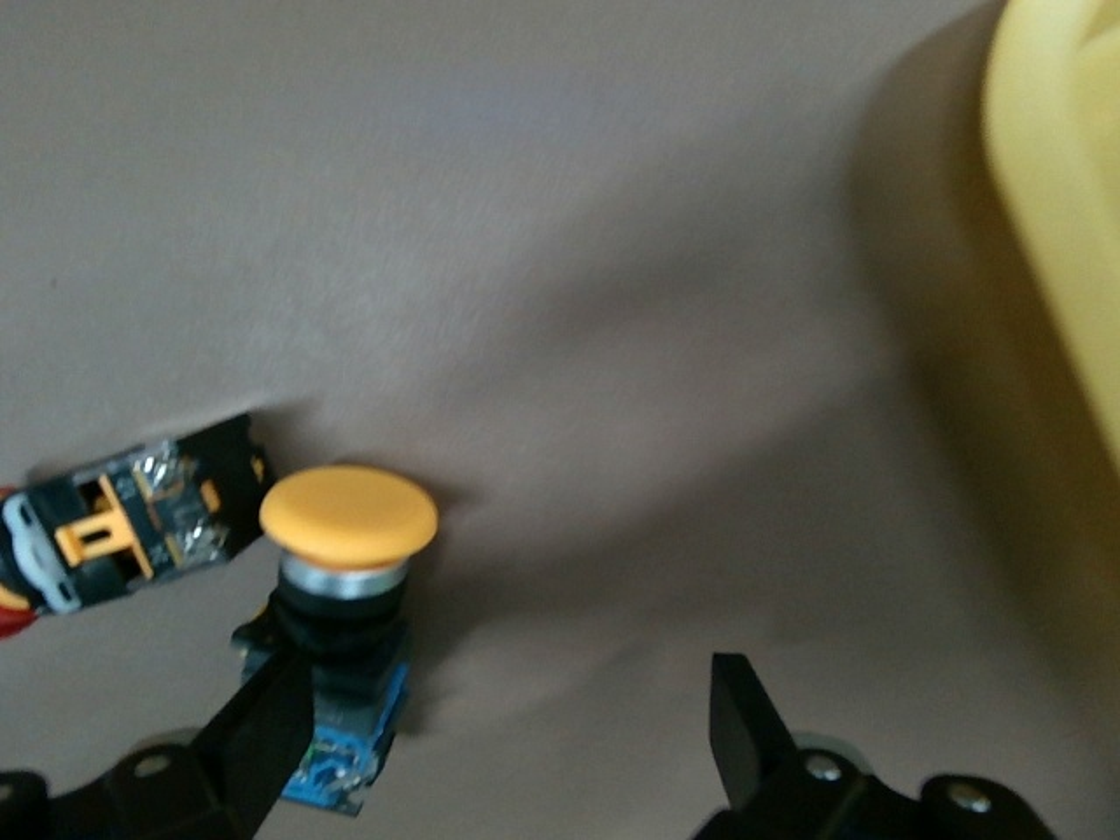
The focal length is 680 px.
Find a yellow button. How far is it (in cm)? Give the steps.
Position in the image: (340, 517)
Edges: (261, 518), (436, 518)
Apparent size = 436 − 261 = 175 px
True size ≈ 3.8 cm
Distance from the camera = focal length × true size ÷ apparent size = 680 × 3.8 ÷ 175 = 14.8 cm
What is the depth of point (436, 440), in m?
0.171
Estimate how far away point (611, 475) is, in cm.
17.1
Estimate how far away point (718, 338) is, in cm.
16.2
